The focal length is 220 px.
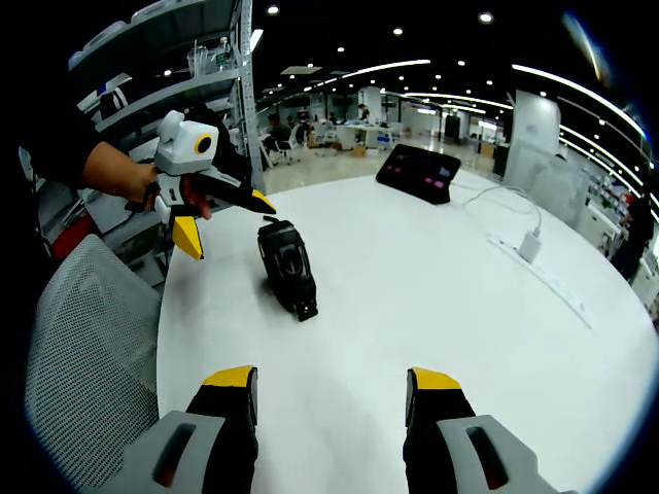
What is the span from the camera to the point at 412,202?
0.48 metres

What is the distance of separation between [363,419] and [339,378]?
1.85 inches

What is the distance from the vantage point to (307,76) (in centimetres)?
405.2

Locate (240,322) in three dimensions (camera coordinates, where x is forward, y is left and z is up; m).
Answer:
(0.239, 0.111, -0.073)

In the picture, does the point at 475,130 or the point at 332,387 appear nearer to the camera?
the point at 332,387

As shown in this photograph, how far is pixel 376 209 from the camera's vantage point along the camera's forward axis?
45.8 cm

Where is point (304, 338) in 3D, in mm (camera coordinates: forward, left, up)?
(220, 30, -81)

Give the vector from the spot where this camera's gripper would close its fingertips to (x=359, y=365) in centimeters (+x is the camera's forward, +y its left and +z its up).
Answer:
(6.5, -2.2, -3.8)

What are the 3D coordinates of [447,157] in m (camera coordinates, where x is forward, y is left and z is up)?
(0.461, -0.296, 0.267)

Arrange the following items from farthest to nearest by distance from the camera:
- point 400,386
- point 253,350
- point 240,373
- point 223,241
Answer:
1. point 223,241
2. point 253,350
3. point 400,386
4. point 240,373

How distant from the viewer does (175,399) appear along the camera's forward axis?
0.489ft

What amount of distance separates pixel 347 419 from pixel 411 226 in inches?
13.39

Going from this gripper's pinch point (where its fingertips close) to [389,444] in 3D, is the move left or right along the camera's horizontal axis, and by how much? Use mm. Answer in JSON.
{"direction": "right", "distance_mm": 41}

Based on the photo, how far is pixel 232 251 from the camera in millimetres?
366

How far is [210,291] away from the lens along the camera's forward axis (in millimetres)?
285

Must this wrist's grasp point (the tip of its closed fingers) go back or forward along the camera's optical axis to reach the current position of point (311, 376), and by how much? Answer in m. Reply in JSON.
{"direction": "forward", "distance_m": 0.059}

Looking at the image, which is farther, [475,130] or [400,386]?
[475,130]

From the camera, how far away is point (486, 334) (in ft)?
0.63

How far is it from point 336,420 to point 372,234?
0.973 ft

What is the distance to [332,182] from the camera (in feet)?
2.06

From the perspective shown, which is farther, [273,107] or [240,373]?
[273,107]

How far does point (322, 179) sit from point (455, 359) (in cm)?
283.9

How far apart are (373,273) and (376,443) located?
213 millimetres

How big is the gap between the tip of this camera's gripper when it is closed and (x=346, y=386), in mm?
71

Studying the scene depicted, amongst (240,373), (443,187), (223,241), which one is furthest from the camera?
(443,187)

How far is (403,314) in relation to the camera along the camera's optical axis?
0.23 meters

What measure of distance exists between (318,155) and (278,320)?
437.1 cm
